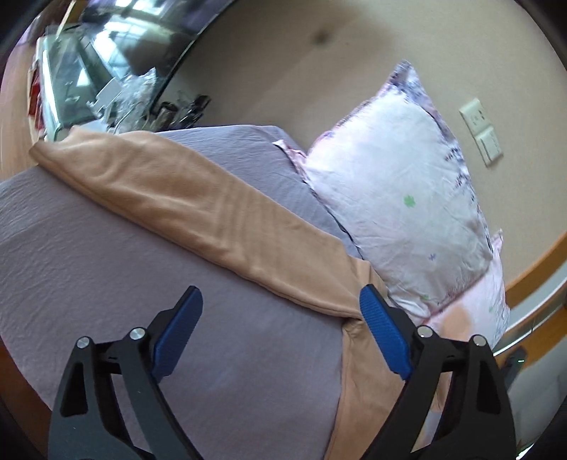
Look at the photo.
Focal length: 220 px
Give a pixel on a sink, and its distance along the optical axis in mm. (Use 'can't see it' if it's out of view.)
can't see it

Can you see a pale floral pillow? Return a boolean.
true

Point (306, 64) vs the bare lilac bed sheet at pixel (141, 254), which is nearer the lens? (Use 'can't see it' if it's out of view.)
the bare lilac bed sheet at pixel (141, 254)

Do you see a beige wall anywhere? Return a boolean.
true

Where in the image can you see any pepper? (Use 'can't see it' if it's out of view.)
can't see it

